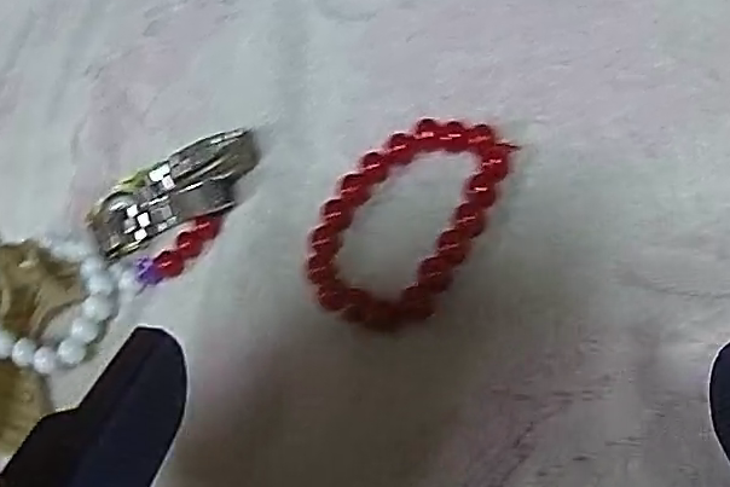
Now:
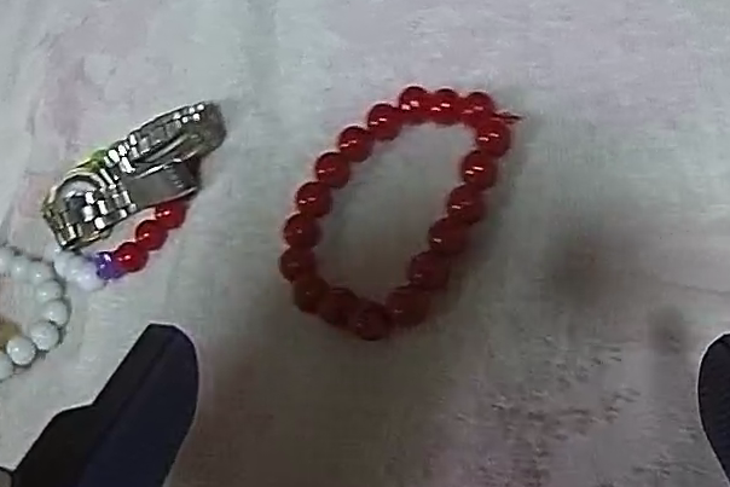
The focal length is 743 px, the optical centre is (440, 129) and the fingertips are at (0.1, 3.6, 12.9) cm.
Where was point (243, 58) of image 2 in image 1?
[276, 91]
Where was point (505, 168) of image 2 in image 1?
[504, 190]
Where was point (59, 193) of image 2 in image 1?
[103, 207]
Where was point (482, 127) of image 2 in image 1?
[485, 154]
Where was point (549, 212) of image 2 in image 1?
[540, 226]
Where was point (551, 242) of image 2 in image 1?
[541, 251]
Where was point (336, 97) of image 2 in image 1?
[359, 127]
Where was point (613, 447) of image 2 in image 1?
[589, 424]
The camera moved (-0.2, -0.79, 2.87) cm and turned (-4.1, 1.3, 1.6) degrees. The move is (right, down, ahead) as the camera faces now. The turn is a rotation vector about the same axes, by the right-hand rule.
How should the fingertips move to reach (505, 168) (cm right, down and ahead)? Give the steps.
In image 1: (504, 190)
Lens distortion: small
With the camera's turn undone = (504, 190) rotated by (4.1, -1.3, -1.6) degrees = (488, 135)
Shift in y = 135 − 168 = -33 px
Pixels from centre = 135 − 129 = 6 px
Depth = (focal length × move down − pixels from centre × move ahead) / shift = (743 × (-0.79) − 6 × 2.87) / (-33) = (-586.97 − 17.22) / (-33) = -604.19 / (-33) = 18.3 cm
Right of the camera = (x − centre x) × depth / focal length = (505 − 440) × 18.3 / 743 = 1.6 cm
Down from the camera = (y − centre y) × depth / focal length = (168 − 129) × 18.3 / 743 = 1.0 cm
From the fingertips = (right, down, depth) − fingertips = (1.6, 1.0, 18.3) − (0.1, 3.6, 12.9) = (1.5, -2.6, 5.4) cm
Would closing now pinch that exact spot? no
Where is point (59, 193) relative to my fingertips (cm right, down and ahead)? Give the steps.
In image 1: (103, 207)
Lens distortion: large, but it has little effect on this depth
With the camera's turn undone = (103, 207) rotated by (4.1, -1.3, -1.6) degrees = (86, 164)
Shift in y = 164 − 193 = -29 px
Pixels from centre = 164 − 129 = 35 px
Depth = (focal length × move down − pixels from centre × move ahead) / shift = (743 × (-0.79) − 35 × 2.87) / (-29) = (-586.97 − 100.45) / (-29) = -687.42 / (-29) = 23.7 cm
Right of the camera ≈ -13.4 cm
Down from the camera ≈ 2.3 cm
From the fingertips = (right, down, depth) − fingertips = (-13.4, 2.3, 23.7) − (0.1, 3.6, 12.9) = (-13.5, -1.3, 10.8) cm
Would closing now pinch that exact spot? no
